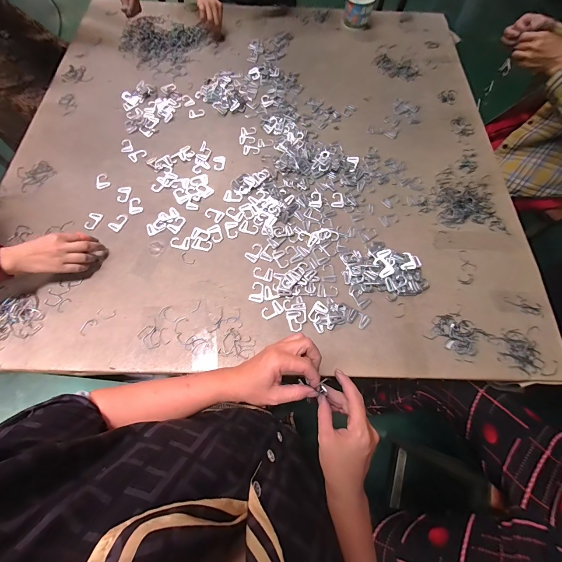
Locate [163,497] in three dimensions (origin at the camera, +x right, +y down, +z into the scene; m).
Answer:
(-0.092, 0.170, 0.219)

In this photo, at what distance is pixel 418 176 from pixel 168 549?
0.806 metres

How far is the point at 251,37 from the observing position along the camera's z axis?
945mm

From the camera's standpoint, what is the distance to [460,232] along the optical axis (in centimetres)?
64.1

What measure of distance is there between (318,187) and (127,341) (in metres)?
0.539

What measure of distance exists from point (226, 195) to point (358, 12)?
818 mm

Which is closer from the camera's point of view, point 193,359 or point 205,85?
point 193,359

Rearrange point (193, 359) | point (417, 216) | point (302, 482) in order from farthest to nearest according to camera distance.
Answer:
point (417, 216) > point (193, 359) > point (302, 482)

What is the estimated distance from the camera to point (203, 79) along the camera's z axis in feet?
2.790

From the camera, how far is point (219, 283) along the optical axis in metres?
0.580

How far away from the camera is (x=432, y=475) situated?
1.027m

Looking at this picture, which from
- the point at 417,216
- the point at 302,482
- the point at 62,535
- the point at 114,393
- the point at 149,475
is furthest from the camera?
the point at 417,216

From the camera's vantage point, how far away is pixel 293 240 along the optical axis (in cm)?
62.7

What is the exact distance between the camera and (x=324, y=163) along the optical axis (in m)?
0.708

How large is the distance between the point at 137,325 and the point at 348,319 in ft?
1.358

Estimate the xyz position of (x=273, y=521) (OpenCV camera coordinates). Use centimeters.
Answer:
(-0.7, 20.8, 24.3)

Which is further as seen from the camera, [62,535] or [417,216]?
[417,216]

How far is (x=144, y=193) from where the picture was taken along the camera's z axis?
0.679 meters

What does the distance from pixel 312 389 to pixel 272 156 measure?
592mm

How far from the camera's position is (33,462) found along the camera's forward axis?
192mm

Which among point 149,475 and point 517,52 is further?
point 517,52

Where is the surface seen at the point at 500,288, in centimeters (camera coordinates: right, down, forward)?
(46.7, 1.6, 59.5)

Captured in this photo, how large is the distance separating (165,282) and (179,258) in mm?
60
